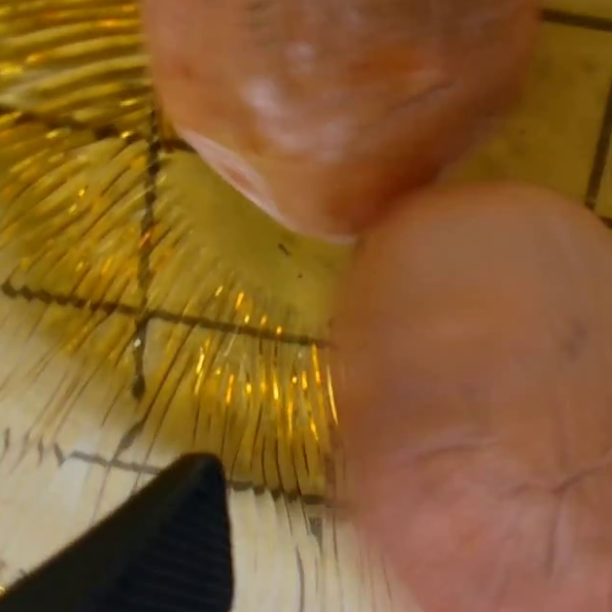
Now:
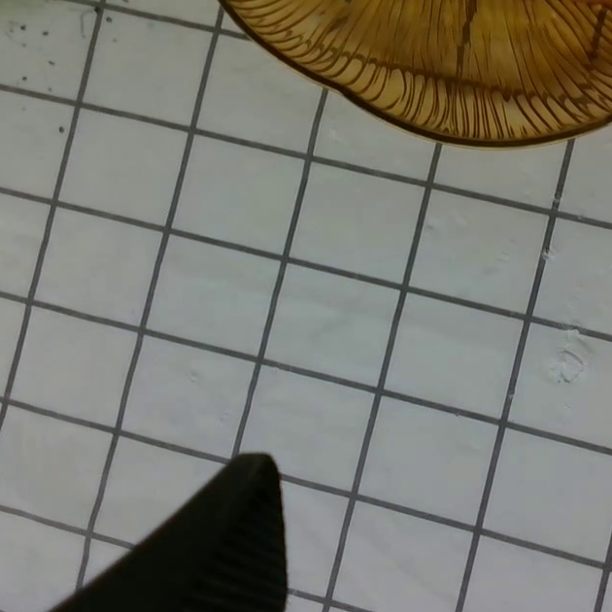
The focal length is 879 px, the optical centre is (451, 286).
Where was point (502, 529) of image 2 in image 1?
out of view
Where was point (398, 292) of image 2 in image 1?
out of view
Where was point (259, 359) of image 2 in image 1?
out of view
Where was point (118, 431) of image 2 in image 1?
out of view
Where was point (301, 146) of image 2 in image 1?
hidden
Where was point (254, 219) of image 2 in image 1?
out of view
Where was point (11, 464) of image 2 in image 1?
out of view
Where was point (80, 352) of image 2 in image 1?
out of view
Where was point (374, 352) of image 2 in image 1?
out of view
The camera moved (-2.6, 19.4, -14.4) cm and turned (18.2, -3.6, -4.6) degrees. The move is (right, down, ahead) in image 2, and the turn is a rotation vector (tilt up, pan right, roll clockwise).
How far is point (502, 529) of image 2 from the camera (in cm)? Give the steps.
Same point in image 1: out of view, so can't triangulate
Depth ≈ 32.7 cm
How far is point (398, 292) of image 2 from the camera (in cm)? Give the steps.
Same point in image 1: out of view, so can't triangulate
Depth ≈ 33.6 cm
